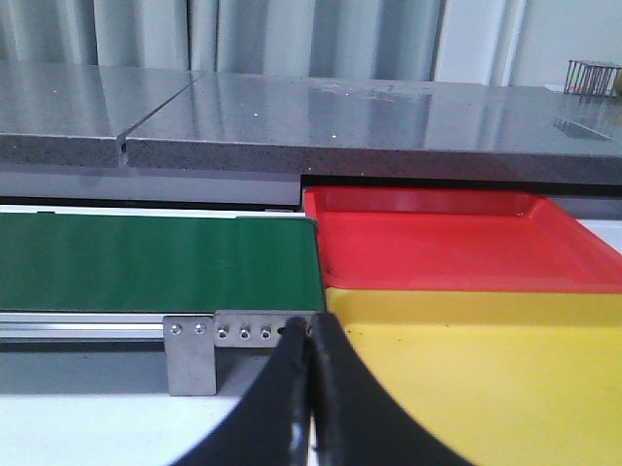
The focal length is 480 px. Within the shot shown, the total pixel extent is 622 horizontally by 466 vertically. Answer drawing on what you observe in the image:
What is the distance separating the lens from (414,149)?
0.604 metres

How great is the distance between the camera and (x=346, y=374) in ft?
0.276

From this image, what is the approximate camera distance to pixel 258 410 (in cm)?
7.4

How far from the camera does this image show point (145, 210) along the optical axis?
24.69 inches

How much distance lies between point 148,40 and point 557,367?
1069 millimetres

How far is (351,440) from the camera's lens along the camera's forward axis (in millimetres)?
65

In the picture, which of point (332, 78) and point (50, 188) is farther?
point (332, 78)

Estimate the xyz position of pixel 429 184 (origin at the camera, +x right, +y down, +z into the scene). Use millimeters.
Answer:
(162, -49, 642)

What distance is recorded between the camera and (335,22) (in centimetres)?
115.2

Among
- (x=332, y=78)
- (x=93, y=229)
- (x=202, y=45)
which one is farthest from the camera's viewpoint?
(x=332, y=78)

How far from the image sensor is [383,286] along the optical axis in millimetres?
425

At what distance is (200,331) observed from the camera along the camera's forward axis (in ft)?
1.059

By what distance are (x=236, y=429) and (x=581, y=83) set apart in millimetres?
1202

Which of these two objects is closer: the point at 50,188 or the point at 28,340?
the point at 28,340

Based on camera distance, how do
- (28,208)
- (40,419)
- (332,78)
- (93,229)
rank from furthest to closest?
(332,78)
(28,208)
(93,229)
(40,419)

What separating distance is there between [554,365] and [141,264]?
336 mm

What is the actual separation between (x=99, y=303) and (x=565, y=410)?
1.091 ft

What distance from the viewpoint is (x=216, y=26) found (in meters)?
1.100

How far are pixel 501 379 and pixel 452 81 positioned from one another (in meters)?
0.951

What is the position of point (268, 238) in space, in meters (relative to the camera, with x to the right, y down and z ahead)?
(-0.035, 0.015, 0.422)

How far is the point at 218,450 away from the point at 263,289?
28.7cm

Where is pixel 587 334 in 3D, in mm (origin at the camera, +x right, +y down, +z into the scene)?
(245, 99, 424)
